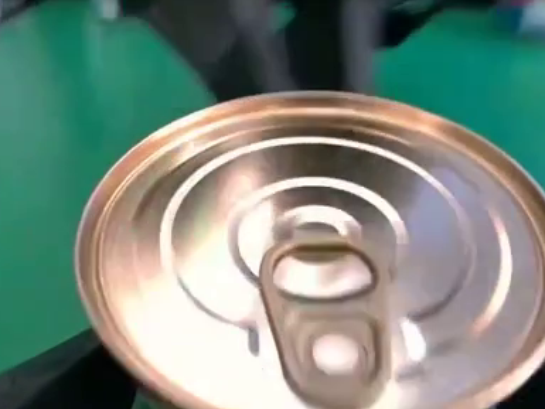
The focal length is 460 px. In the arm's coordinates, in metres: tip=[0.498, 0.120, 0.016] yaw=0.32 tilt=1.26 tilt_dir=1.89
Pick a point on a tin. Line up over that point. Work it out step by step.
Tin: pixel (326, 262)
Spot straight below the gripper: (308, 328)
Error right in the image: about 0.001 m
Error up in the image: about -0.009 m, ignoring height (the point only appears above the landing spot because of the viewpoint)
Image right, in the arm's axes = (cos(yaw), sin(yaw)) = (cos(0.32), sin(0.32)) = (0.949, 0.315)
Image up, in the arm's axes = (-sin(yaw), cos(yaw)) = (-0.315, 0.949)
Move = error right * image right + error up * image up = 0.001 * (0.949, 0.315) + (-0.009) * (-0.315, 0.949) = (0.004, -0.008) m
Goal = tip + move = (0.498, 0.120) + (0.004, -0.008) = (0.502, 0.112) m
Distance to move = sqrt(0.004^2 + (-0.008)^2) = 0.009 m
Lined up before moving (within 0.02 m)? 0.009 < 0.02, so yes
